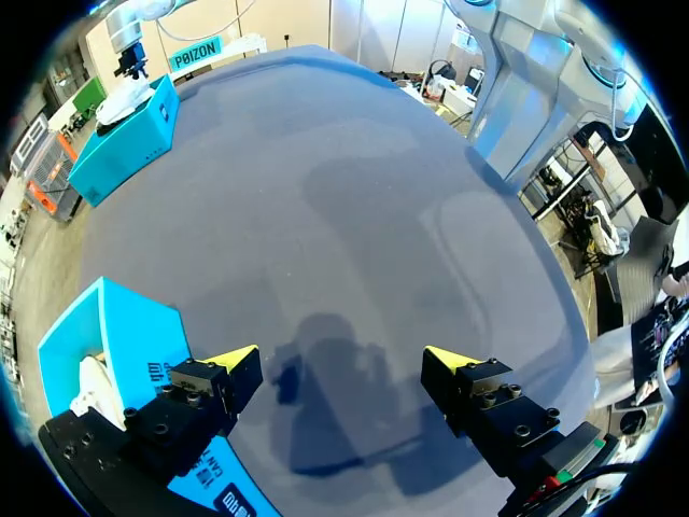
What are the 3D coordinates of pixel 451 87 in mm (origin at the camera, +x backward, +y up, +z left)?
(-1670, 1871, -1159)

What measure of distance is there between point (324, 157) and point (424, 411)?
0.411 metres

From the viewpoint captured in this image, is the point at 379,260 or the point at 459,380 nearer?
the point at 459,380

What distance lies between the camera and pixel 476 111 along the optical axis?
24.50 inches

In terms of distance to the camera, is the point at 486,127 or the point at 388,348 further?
the point at 486,127

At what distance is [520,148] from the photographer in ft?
1.697

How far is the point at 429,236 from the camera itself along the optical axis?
31.2 cm

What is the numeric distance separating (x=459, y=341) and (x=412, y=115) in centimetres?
48.9

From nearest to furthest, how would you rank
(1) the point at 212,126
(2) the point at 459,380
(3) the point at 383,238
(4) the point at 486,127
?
(2) the point at 459,380 → (3) the point at 383,238 → (1) the point at 212,126 → (4) the point at 486,127

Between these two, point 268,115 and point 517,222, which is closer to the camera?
point 517,222

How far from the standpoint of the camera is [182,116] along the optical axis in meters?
0.444

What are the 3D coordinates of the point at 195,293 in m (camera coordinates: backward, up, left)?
(-0.263, -0.041, 0.202)

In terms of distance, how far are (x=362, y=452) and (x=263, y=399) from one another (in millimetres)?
135

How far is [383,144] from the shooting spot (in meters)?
0.385

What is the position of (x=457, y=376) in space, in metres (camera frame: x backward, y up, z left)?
(-0.073, -0.044, -0.044)

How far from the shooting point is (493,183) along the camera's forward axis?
0.370 metres

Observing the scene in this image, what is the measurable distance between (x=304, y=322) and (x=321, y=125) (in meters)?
0.379

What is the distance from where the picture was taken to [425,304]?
274mm

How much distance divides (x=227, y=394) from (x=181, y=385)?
18 mm

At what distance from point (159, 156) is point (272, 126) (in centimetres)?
30.0

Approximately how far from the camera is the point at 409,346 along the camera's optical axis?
253mm

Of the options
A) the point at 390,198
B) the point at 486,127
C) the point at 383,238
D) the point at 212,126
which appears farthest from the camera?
the point at 486,127

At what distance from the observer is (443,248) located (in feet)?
1.004
